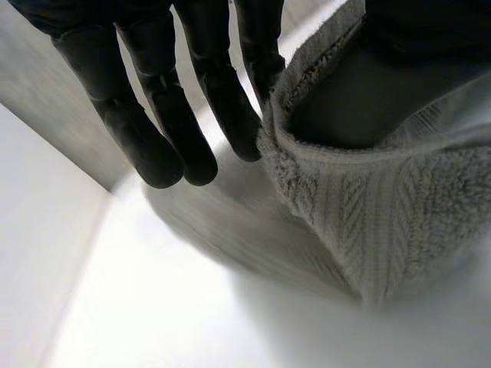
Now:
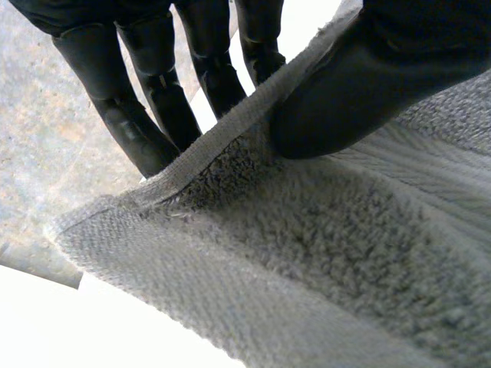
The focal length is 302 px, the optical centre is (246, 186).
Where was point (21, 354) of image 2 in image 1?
[52, 222]
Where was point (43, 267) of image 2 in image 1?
[90, 166]
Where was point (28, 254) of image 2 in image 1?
[82, 151]
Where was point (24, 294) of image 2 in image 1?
[70, 181]
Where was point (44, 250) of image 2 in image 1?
[94, 153]
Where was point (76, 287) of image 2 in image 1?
[110, 191]
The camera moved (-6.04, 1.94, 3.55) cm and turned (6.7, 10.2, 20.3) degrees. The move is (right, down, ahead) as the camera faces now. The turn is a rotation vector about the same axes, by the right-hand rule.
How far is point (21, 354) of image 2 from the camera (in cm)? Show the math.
In image 1: (52, 222)
Lens distortion: small
Without the rotation = (52, 222) rotated by (-6.7, -10.2, -20.3) degrees = (-6, 354)
Shift in x = -6 - 21 = -27 px
Pixels from centre = -6 - 246 = -252 px
Depth = (focal length * move right - pixels from centre * move ahead) / shift = (302 * (-6.04) - (-252) * 3.55) / (-27) = (-1824.08 - (-894.6)) / (-27) = -929.48 / (-27) = 34.4 cm
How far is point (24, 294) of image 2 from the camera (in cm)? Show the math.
In image 1: (70, 181)
Lens distortion: small
Without the rotation = (70, 181) rotated by (-6.7, -10.2, -20.3) degrees = (3, 299)
Shift in x = 3 - 24 = -21 px
Pixels from centre = 3 - 246 = -243 px
Depth = (focal length * move right - pixels from centre * move ahead) / shift = (302 * (-6.04) - (-243) * 3.55) / (-21) = (-1824.08 - (-862.65)) / (-21) = -961.43 / (-21) = 45.8 cm
